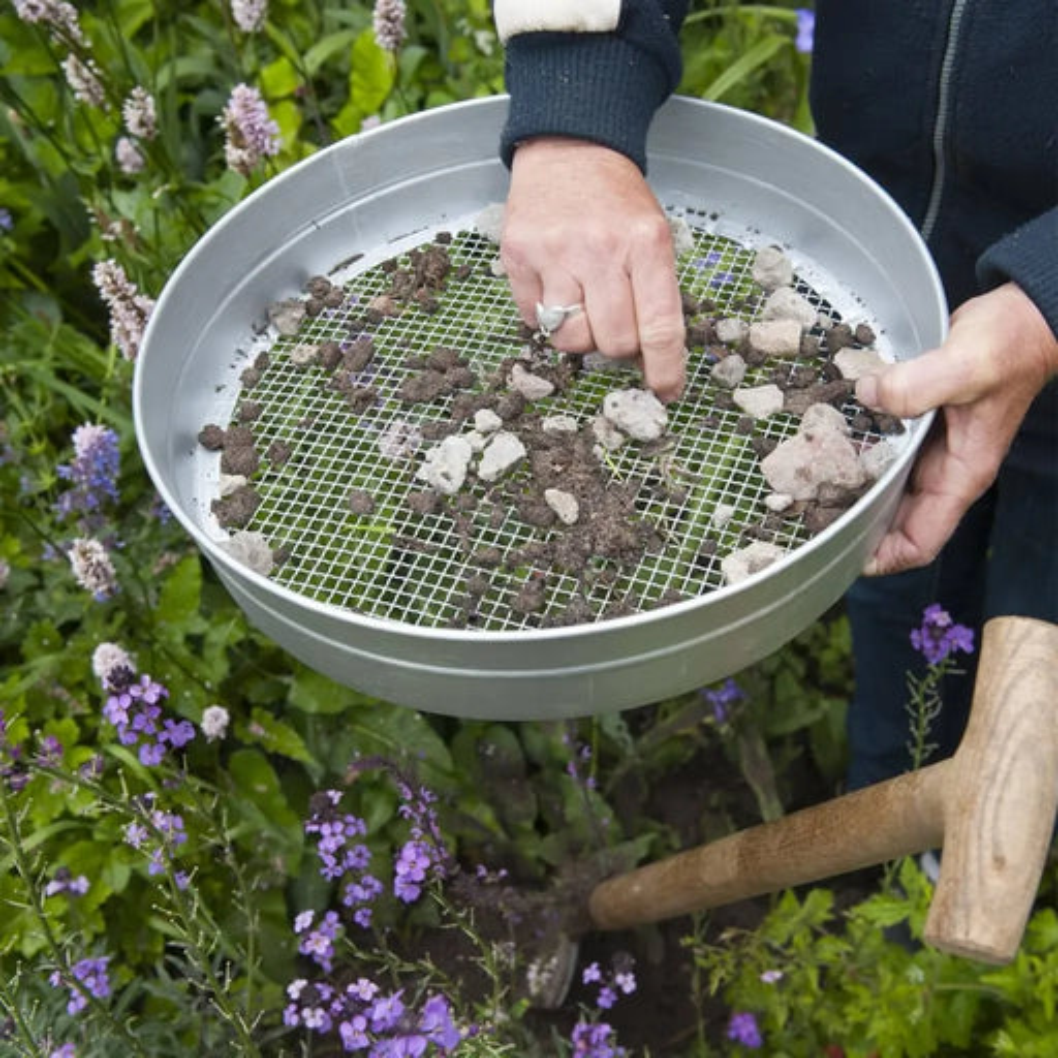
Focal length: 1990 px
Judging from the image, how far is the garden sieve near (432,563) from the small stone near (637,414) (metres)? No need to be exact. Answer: 0.12
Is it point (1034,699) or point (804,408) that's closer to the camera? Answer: point (1034,699)
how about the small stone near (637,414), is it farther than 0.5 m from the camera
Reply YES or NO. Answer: YES
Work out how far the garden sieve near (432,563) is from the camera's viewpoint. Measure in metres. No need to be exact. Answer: 0.89
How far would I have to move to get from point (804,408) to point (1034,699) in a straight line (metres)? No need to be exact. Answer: 0.19
